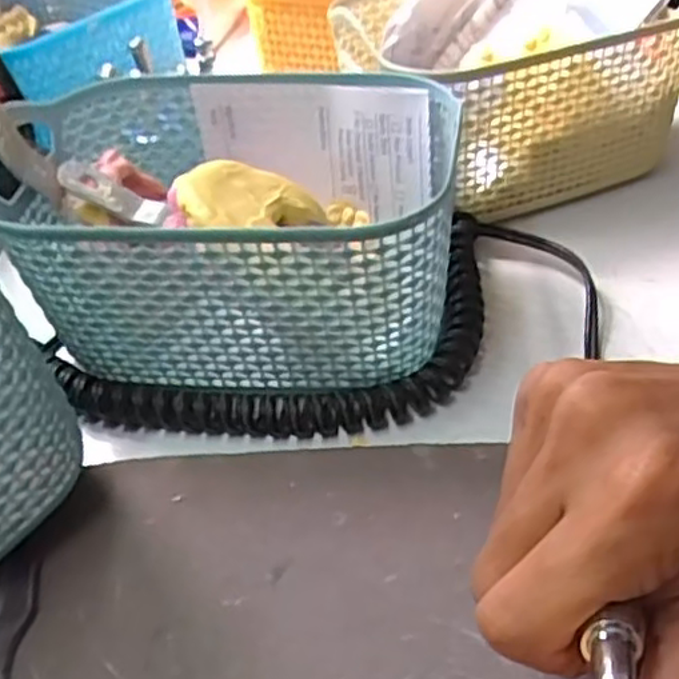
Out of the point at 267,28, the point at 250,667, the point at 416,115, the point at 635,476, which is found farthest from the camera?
the point at 267,28

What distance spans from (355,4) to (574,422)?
1.048 ft

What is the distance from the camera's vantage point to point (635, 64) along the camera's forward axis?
1.220 feet

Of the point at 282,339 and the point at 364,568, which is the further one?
the point at 282,339

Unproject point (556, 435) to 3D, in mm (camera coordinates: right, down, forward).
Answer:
(50, 22, 182)

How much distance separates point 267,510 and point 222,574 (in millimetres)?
28

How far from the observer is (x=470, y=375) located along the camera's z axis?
328 mm

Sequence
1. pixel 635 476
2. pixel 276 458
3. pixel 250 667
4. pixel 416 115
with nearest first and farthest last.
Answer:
pixel 635 476 < pixel 250 667 < pixel 276 458 < pixel 416 115

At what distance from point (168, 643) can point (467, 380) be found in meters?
0.15

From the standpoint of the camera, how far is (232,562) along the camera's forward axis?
0.880ft

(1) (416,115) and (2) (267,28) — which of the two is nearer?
(1) (416,115)

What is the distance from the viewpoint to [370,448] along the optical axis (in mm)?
298

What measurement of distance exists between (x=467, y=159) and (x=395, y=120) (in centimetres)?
4.4

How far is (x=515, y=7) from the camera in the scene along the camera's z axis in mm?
445

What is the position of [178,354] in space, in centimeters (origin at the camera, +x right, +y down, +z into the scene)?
(-6.0, 0.7, 31.5)

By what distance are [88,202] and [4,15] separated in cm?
30.9

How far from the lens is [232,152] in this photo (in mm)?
383

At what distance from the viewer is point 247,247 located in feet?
0.90

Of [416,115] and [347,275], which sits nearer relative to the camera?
[347,275]

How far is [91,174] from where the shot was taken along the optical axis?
0.33m

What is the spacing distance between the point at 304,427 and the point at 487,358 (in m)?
0.09

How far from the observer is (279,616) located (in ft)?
0.82

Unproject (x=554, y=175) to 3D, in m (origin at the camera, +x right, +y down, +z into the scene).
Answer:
(0.105, -0.078, 0.397)
